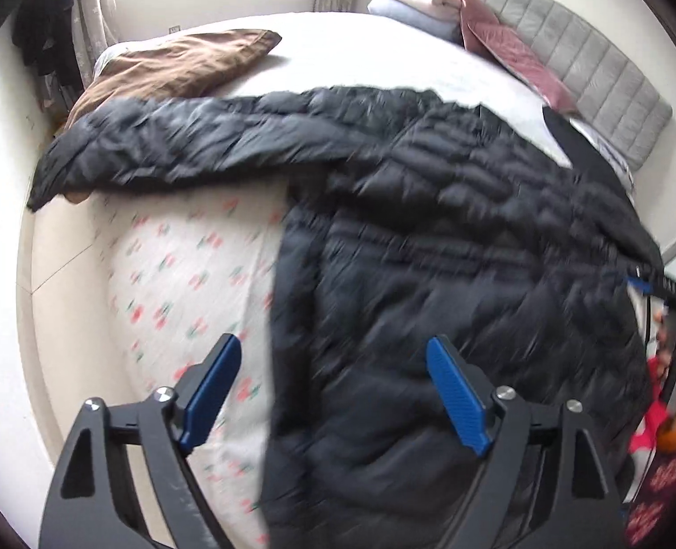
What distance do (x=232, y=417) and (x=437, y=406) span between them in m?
0.14

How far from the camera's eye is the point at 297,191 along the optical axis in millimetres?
245

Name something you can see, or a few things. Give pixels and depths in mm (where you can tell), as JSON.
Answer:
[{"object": "grey headboard", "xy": [601, 79]}, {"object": "brown garment", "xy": [179, 66], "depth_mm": 337}, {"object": "jacket", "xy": [455, 263], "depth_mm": 228}]

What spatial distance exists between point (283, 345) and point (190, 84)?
0.42 m

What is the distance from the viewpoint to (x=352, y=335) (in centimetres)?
18.1

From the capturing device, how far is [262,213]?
0.24 m

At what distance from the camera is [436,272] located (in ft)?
0.71

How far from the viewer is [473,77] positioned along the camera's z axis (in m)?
0.68

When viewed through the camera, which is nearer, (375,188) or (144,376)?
(144,376)

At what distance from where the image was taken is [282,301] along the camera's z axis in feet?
0.64

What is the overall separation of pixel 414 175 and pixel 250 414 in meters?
0.26

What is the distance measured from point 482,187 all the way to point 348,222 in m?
0.18

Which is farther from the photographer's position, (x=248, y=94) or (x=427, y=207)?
(x=248, y=94)

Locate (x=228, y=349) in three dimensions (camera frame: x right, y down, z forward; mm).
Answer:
(-42, 29, 95)

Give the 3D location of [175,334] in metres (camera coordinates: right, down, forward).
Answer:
(-0.123, 0.046, 0.177)

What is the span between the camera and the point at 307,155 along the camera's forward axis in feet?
0.72

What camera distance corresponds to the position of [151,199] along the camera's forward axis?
22.8cm

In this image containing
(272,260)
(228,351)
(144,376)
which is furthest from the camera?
(272,260)
